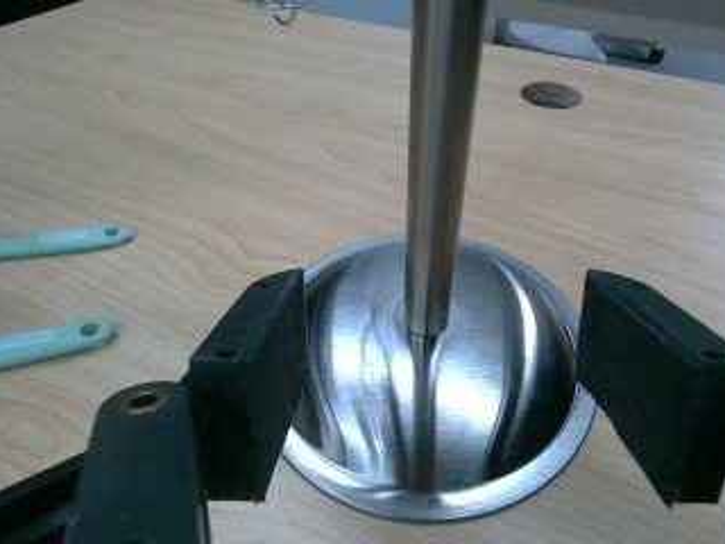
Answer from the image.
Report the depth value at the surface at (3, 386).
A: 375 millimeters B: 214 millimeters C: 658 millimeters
B: 214 millimeters
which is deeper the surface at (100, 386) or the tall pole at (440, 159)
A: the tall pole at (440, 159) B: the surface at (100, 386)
B: the surface at (100, 386)
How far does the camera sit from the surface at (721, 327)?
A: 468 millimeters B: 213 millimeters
B: 213 millimeters
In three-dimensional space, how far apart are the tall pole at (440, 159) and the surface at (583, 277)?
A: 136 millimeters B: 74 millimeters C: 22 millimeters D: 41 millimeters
A: 136 millimeters
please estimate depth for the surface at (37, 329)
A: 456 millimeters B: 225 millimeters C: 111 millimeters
B: 225 millimeters
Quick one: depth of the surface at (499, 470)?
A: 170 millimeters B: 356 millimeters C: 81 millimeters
A: 170 millimeters
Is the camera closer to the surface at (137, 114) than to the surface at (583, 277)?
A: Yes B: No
B: No
